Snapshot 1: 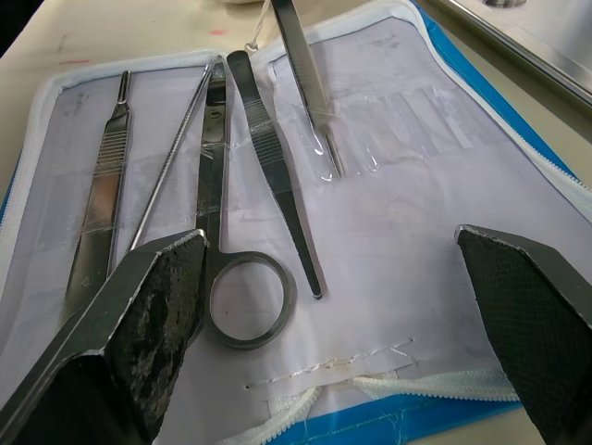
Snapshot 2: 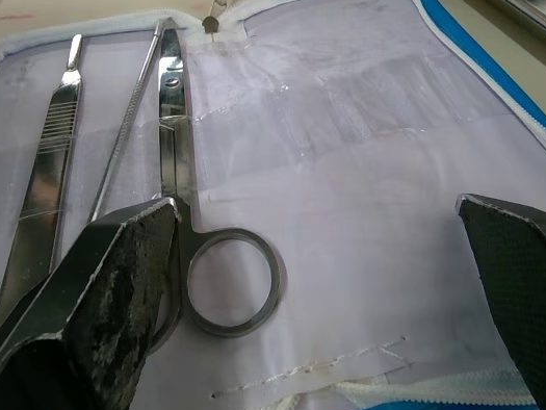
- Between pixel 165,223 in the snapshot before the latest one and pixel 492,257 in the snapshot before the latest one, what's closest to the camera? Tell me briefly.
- Pixel 492,257 in the snapshot before the latest one sits closer.
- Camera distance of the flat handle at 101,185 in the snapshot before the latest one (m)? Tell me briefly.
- I'd estimate 0.120 meters.
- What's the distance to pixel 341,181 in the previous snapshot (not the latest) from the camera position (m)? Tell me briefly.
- Roughly 0.111 meters from the viewpoint.
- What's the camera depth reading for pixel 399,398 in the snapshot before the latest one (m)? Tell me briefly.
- 0.079 meters from the camera.
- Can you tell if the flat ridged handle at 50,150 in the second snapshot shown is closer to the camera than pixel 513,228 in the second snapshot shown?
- nope
